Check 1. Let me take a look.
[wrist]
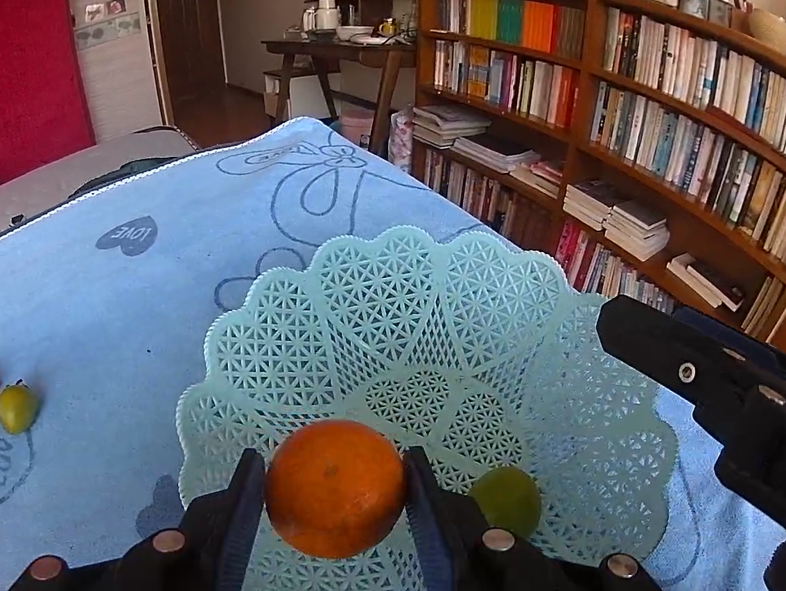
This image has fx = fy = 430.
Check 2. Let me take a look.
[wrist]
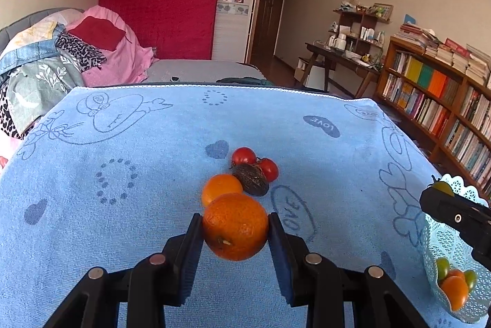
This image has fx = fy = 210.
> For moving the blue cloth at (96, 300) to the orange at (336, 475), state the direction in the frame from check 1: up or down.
down
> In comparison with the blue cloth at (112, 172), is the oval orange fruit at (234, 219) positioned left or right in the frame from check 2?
right
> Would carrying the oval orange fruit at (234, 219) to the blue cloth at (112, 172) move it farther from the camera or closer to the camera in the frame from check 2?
farther
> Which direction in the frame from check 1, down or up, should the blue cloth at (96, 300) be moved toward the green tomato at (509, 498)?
down
